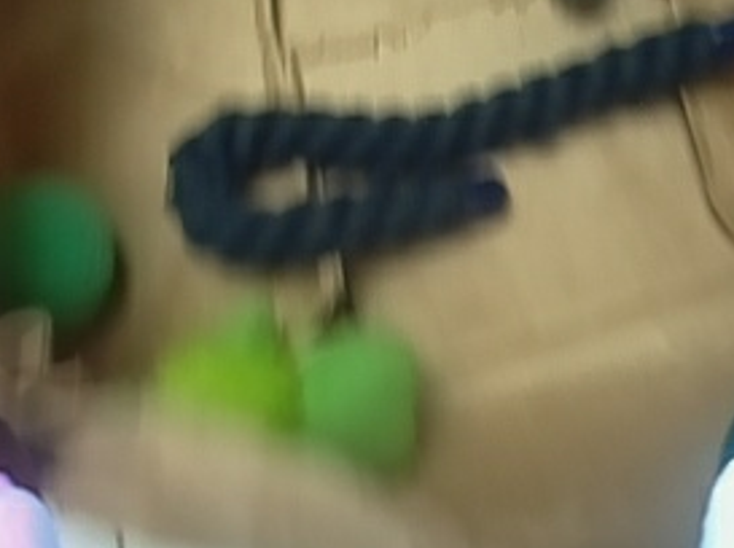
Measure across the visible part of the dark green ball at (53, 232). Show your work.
True size ~ 3.7 cm
Edges: (22, 307), (74, 183)
Size in pixels = sqrt((74 - 22)**2 + (307 - 183)**2) = 134 px
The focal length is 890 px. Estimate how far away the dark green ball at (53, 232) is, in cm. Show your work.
Distance from the camera = focal length * true size / size in pixels = 890 * 3.7 / 134 = 24.6 cm
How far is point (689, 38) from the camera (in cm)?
22.1
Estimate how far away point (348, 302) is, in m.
0.238
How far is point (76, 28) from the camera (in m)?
0.254
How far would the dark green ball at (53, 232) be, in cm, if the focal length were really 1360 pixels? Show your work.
Distance from the camera = focal length * true size / size in pixels = 1360 * 3.7 / 134 = 37.6 cm
